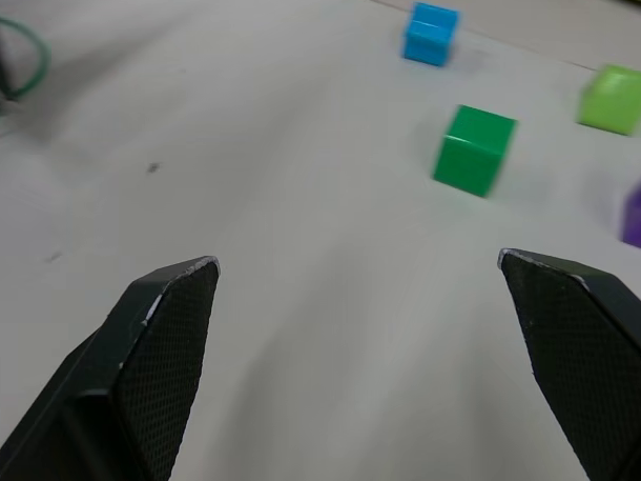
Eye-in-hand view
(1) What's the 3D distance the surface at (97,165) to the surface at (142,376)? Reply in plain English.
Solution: approx 18.3 cm
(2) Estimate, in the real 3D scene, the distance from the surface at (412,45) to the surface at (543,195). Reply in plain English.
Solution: That's roughly 13.8 cm.
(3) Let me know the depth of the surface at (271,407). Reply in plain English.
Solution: That's 13.7 cm.
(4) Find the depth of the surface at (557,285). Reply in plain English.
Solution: Approximately 7.8 cm.
